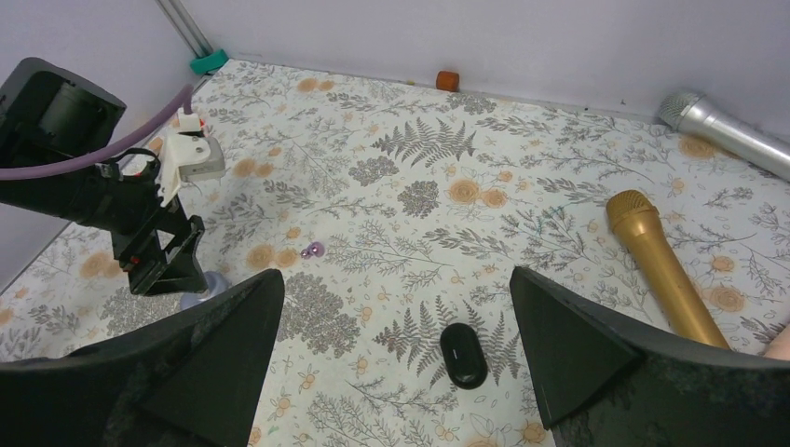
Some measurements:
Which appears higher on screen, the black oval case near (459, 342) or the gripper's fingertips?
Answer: The gripper's fingertips are higher in the shot.
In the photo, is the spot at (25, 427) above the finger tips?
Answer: No.
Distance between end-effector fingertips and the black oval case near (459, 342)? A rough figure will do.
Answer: The gap is 283 millimeters.
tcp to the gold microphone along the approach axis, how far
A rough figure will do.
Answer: Around 192 millimeters forward.
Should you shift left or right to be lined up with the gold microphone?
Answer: Right, that's it.
